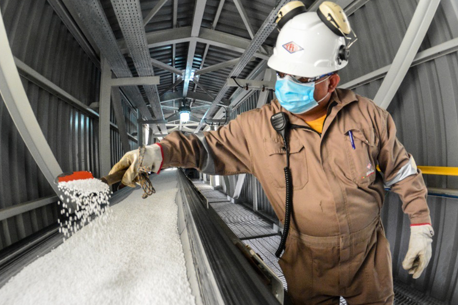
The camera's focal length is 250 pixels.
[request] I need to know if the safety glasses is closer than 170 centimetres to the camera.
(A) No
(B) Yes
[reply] (B)
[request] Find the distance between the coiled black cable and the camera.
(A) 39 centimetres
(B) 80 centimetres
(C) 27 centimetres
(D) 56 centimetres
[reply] (B)
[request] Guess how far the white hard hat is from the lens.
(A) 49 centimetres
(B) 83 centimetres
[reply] (B)
